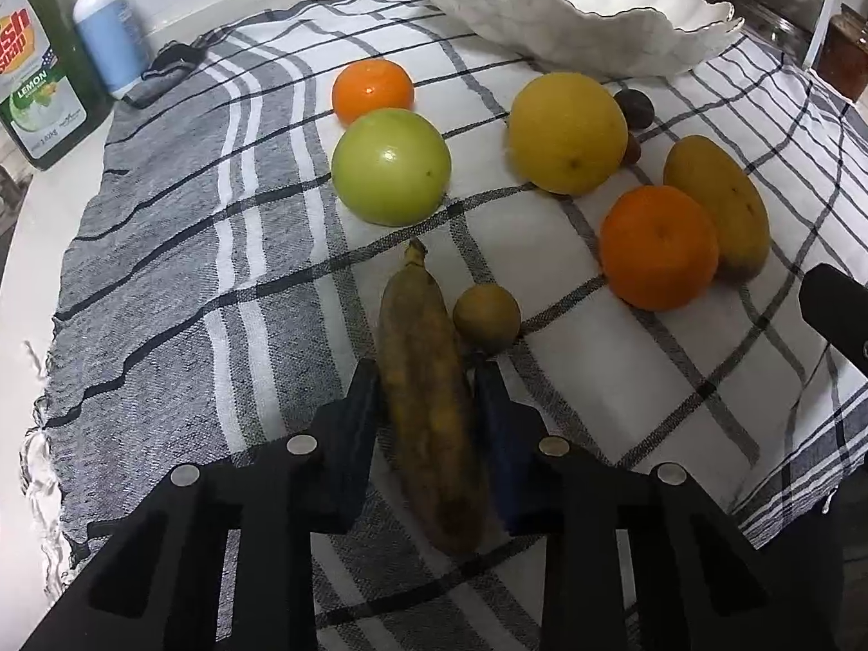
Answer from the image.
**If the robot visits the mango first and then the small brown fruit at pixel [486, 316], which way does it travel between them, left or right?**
left

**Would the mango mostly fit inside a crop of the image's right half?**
yes

